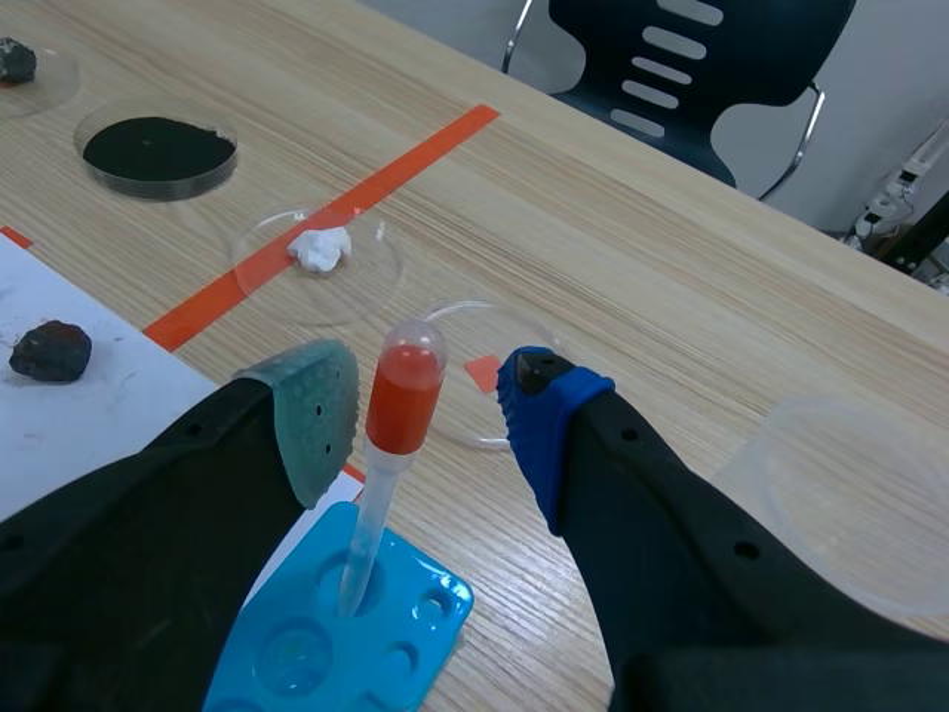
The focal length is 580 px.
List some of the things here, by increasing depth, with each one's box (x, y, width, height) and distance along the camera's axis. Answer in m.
pipette with red liquid: [338, 320, 108, 296]; 0.095 m
blue plastic tray: [205, 503, 268, 209]; 0.147 m
black rock: [9, 320, 83, 63]; 0.244 m
white paper sheet: [0, 234, 362, 356]; 0.256 m
red square piece: [464, 355, 37, 40]; 0.305 m
clear plastic cup: [713, 399, 236, 218]; 0.307 m
white crumpled material: [288, 227, 65, 46]; 0.314 m
clear petri dish: [423, 301, 143, 148]; 0.320 m
clear petri dish: [230, 200, 173, 126]; 0.326 m
petri dish with black powder: [74, 98, 163, 104]; 0.352 m
clear petri dish: [0, 37, 80, 83]; 0.378 m
black chair: [549, 0, 307, 200]; 1.018 m

